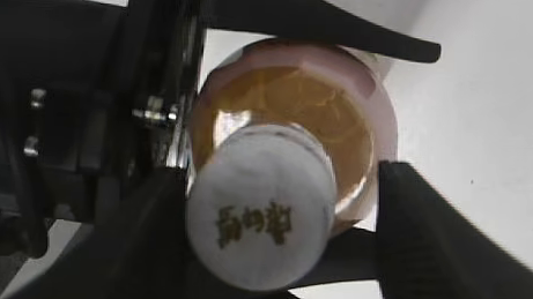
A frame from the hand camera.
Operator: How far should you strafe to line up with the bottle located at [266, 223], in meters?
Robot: Left: 0.003 meters.
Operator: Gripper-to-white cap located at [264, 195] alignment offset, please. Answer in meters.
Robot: Left: 0.004 meters, up: 0.010 meters.
